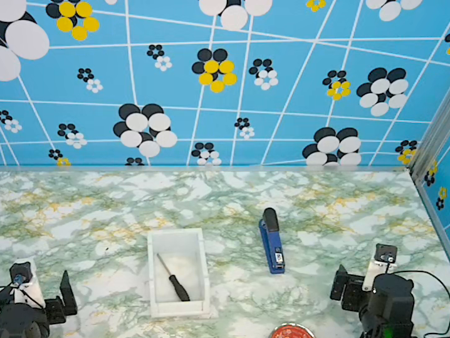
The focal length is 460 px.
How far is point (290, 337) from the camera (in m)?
0.888
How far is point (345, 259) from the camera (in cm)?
104.8
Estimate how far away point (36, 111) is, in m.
1.134
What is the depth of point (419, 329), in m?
0.937
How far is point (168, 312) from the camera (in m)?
0.951
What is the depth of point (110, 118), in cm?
114.4
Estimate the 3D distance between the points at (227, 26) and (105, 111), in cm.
35.7
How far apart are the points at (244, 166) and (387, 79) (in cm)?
40.1
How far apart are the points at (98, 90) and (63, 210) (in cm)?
30.3
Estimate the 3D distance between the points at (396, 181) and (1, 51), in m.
1.010
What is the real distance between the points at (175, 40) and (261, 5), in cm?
18.8
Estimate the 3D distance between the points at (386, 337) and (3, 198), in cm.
90.8
